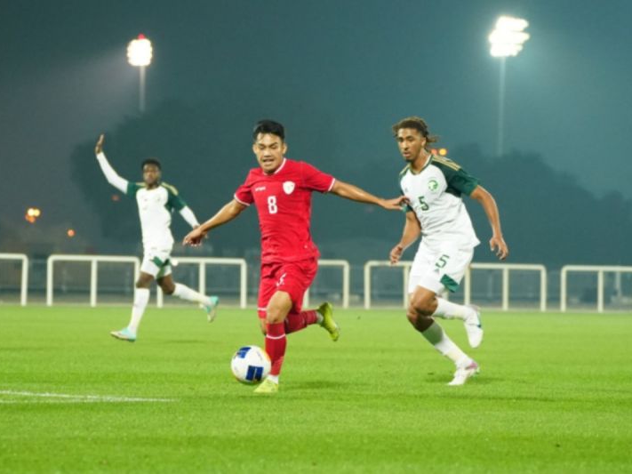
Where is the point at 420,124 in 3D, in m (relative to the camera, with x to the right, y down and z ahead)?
(0.97, -1.04, 12.12)

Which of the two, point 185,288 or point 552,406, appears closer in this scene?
point 552,406

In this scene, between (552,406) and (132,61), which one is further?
(132,61)

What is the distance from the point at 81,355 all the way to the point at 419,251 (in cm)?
459

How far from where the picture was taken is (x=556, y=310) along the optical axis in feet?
143

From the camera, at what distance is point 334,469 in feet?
21.6

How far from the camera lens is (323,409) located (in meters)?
9.29

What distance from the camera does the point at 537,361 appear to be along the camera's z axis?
15832mm

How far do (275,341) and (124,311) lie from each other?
23449 mm

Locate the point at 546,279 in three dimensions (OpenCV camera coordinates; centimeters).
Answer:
(779, 144, 4437)

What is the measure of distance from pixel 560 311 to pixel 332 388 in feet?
106

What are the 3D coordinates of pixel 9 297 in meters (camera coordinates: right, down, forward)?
(-9.77, 1.93, 41.65)

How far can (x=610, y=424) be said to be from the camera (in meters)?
8.71

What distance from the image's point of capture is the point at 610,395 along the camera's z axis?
11.1m

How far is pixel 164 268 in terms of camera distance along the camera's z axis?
20156 mm

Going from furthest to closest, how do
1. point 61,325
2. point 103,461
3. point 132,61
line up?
point 132,61 > point 61,325 > point 103,461

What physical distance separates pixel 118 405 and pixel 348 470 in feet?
10.5

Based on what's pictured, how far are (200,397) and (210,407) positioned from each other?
0.77 meters

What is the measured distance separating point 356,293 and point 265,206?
37.6 metres

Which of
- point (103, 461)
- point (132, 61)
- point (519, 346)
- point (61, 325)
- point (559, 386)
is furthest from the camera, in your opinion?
point (132, 61)

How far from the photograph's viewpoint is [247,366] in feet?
35.0

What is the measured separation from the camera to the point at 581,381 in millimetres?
12706

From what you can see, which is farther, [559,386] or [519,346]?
[519,346]
